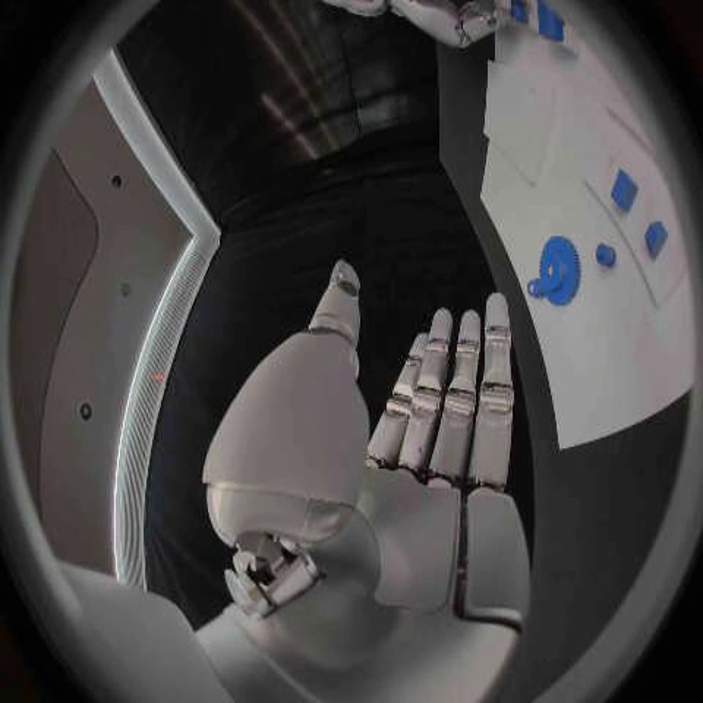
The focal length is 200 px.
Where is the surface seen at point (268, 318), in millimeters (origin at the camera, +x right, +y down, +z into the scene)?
(-418, -139, 931)

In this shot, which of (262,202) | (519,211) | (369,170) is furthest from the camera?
(262,202)

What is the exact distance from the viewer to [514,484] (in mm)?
401

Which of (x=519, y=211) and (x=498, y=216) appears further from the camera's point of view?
(x=498, y=216)

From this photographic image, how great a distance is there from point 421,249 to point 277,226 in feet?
3.144

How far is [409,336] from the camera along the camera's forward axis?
674 millimetres

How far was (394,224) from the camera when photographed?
85.4 centimetres

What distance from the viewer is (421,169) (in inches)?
35.71

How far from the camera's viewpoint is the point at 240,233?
54.16 inches

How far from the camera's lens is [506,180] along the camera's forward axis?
19.2cm

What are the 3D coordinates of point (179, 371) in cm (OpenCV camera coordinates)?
(-126.5, 10.1, 112.9)

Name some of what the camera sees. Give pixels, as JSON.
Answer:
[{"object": "light strip", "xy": [153, 381]}]

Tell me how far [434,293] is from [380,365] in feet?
0.962

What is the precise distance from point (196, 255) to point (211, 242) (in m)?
0.172

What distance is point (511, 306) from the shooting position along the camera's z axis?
244mm

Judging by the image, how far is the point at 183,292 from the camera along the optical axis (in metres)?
1.268

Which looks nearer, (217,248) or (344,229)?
(344,229)

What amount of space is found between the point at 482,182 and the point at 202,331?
5.051 ft
